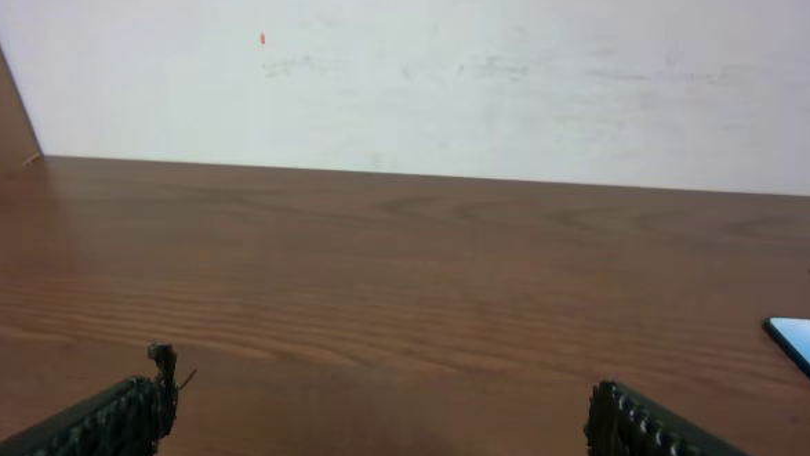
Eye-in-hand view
How much farther forward along the gripper's axis is the phone than the fingertips? Roughly is fine. Write numbers in words.
Twenty-one centimetres
How far must the arm move sideways so the gripper is aligned with the phone? Roughly is fine. Write numbers in words.
Thirty-three centimetres to the right
